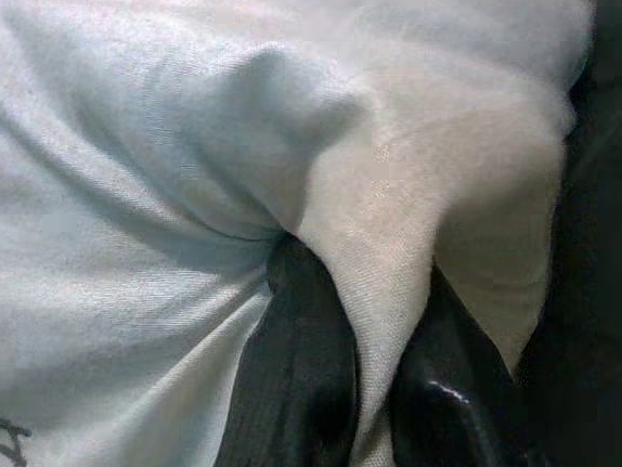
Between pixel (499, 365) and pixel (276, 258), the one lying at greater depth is pixel (276, 258).
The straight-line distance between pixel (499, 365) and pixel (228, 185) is 5.6 cm.
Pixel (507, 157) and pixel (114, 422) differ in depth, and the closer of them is pixel (507, 157).
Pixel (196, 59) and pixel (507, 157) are 5.4 cm apart.
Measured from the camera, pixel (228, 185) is 8.6 cm away.
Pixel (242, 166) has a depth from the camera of 8.1 cm.
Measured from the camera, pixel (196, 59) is 7.6 cm away.
